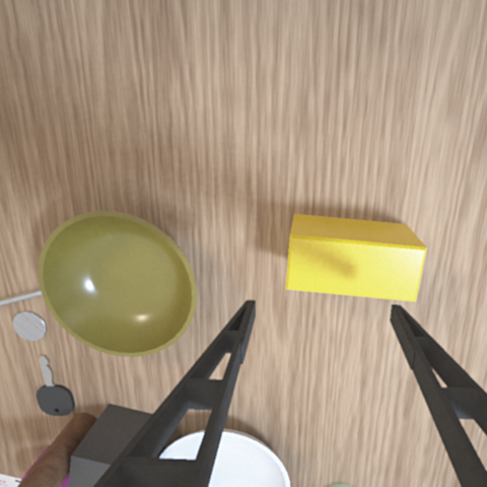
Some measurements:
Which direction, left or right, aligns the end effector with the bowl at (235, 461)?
Left.

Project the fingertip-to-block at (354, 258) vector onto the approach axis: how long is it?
Roughly 0.033 meters.

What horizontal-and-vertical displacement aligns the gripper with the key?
0.201 meters to the left, 0.116 meters down.

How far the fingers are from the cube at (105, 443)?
Roughly 0.203 meters.

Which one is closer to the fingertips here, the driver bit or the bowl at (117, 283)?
The bowl.

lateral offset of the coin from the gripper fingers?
0.207 meters to the left.

